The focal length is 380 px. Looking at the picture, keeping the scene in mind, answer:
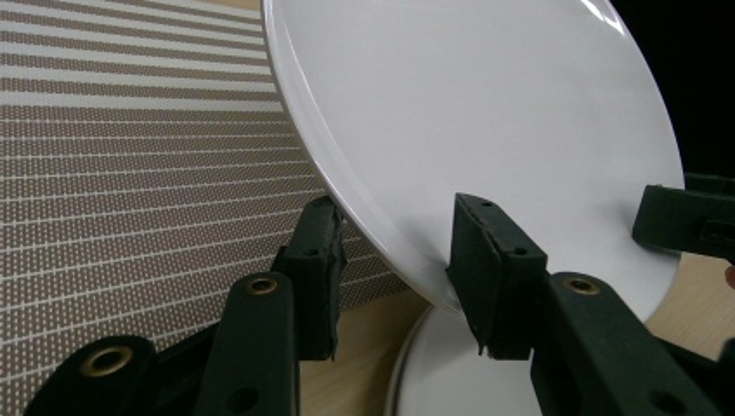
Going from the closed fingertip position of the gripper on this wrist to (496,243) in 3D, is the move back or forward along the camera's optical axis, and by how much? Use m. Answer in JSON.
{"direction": "back", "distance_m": 0.040}

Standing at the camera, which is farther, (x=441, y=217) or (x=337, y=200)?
(x=441, y=217)

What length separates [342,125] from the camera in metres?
0.103

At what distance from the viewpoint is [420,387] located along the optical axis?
15.3cm

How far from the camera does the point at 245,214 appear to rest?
0.201m

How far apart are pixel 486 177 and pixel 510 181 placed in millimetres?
14

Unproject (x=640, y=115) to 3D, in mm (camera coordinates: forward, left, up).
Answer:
(186, -136, 46)

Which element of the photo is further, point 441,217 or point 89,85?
point 89,85

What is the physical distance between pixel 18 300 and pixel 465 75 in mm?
191

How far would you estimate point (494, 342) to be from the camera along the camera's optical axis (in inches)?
2.88

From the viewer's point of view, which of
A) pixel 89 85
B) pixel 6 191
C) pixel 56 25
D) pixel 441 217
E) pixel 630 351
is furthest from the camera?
pixel 56 25

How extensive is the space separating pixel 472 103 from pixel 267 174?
128mm

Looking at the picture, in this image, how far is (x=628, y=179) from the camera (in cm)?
17.7

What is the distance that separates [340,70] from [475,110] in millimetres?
66

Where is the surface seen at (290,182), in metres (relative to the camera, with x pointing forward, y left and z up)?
(0.228, 0.047, 0.015)

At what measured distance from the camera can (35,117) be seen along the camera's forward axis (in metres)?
0.188

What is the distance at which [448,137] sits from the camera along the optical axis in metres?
0.135

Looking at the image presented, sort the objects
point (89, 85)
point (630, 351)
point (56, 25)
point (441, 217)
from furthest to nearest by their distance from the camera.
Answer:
point (56, 25) > point (89, 85) > point (441, 217) > point (630, 351)

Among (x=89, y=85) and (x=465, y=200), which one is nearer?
(x=465, y=200)

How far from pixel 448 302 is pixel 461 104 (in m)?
0.085

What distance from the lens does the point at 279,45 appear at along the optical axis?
90mm

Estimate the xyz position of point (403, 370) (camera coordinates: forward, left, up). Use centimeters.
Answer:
(15.9, -1.5, -6.9)

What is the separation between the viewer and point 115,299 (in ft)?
0.492

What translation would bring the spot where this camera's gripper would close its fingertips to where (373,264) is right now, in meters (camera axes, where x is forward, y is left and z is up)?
(0.099, 0.006, -0.024)

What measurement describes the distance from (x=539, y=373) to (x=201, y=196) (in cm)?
17.8

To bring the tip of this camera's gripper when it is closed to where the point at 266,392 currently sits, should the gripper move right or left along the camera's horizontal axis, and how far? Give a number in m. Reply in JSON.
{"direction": "left", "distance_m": 0.022}

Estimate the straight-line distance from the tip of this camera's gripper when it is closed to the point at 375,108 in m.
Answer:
0.039
